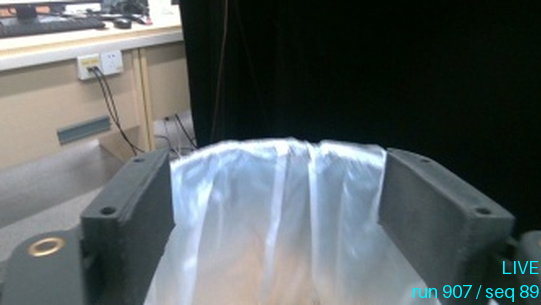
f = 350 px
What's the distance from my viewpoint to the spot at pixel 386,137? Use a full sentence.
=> The range from the camera to the spot at pixel 386,137 is 1.21 meters.
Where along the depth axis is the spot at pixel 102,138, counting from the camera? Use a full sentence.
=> From the viewpoint of this photo, the spot at pixel 102,138 is 1.96 meters away.
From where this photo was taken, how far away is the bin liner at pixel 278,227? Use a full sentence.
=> The estimated depth of the bin liner at pixel 278,227 from the camera is 0.34 meters.
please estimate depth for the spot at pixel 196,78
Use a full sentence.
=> By my estimate, the spot at pixel 196,78 is 1.33 meters from the camera.
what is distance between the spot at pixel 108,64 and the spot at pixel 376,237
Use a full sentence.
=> As the crow flies, the spot at pixel 108,64 to the spot at pixel 376,237 is 1.32 meters.
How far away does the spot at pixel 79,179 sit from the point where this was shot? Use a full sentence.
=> The camera is separated from the spot at pixel 79,179 by 1.71 meters.
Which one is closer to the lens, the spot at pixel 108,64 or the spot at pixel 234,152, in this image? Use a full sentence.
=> Comparing the spot at pixel 108,64 and the spot at pixel 234,152, the smaller distance from the camera belongs to the spot at pixel 234,152.
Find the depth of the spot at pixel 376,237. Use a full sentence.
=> The photo places the spot at pixel 376,237 at a depth of 0.29 meters.
